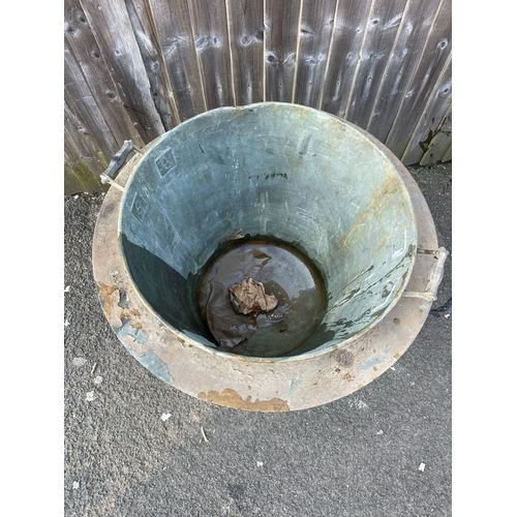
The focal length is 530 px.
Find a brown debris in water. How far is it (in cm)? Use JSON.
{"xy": [251, 298], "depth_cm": 140.5}
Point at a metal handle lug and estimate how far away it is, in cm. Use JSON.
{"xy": [432, 275], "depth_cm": 103.1}
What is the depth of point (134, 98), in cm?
134.5
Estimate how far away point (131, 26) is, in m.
1.176
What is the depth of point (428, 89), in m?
1.435
